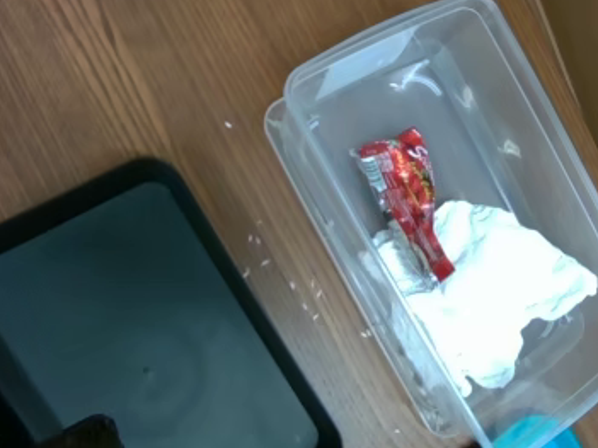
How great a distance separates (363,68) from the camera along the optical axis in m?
0.446

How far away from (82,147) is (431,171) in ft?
0.932

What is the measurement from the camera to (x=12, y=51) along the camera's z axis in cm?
44.7

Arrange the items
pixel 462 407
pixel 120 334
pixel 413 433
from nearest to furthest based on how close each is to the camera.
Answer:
pixel 462 407 → pixel 120 334 → pixel 413 433

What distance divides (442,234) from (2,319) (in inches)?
13.07

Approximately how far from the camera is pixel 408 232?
0.447 m

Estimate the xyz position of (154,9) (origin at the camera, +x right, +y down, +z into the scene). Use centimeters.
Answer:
(-11.2, -17.0, 47.2)

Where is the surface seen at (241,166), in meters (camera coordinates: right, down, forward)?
(-0.045, -0.047, 0.467)

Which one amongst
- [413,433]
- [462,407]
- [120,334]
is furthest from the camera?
[413,433]

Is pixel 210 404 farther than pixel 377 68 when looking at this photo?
No

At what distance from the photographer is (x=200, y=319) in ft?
1.446

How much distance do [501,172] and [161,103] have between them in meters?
0.300

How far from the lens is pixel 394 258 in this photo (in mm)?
455

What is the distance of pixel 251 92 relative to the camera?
0.478 meters

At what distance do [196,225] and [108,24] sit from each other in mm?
169

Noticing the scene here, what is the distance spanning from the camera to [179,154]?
45.9 cm

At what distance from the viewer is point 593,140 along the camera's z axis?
1.812ft

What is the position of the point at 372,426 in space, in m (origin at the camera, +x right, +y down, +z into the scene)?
(0.062, 0.171, 0.455)

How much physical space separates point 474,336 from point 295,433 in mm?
168

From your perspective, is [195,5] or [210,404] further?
[195,5]

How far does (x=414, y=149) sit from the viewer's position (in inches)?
18.26

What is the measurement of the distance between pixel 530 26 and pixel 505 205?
0.195 m

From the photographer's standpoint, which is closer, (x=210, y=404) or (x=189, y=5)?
(x=210, y=404)
